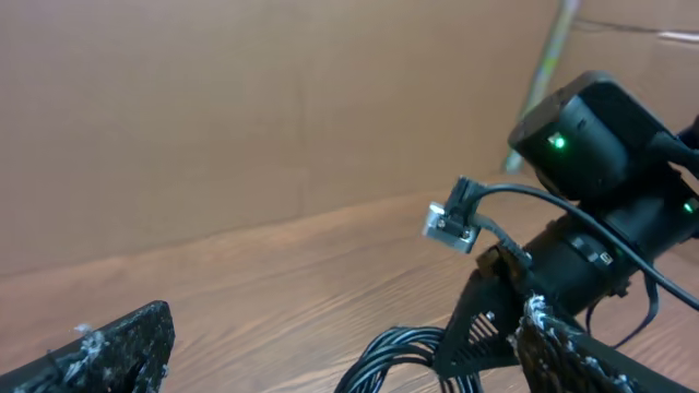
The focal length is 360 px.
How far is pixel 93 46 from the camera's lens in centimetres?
51.6

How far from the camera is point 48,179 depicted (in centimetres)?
57.1

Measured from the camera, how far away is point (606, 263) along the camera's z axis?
0.23 metres

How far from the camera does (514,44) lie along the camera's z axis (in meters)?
0.90

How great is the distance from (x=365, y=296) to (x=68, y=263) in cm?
54.5

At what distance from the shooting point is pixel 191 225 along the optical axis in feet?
2.37

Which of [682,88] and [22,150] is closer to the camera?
[22,150]

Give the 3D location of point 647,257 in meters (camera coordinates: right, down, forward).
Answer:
(0.190, 0.039, 0.225)

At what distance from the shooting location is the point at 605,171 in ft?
0.73

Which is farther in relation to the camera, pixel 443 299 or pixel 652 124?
pixel 443 299

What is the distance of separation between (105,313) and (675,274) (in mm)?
1109

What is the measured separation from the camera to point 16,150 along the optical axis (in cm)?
53.4

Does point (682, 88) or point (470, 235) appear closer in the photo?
point (470, 235)

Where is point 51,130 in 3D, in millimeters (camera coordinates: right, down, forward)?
(-460, -103, 541)

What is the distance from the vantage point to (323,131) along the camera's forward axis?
765mm

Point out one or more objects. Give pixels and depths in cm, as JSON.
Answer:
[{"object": "coil", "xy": [399, 355], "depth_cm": 27.0}]

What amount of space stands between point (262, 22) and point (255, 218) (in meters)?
0.40

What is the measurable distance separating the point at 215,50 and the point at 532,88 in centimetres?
87.5
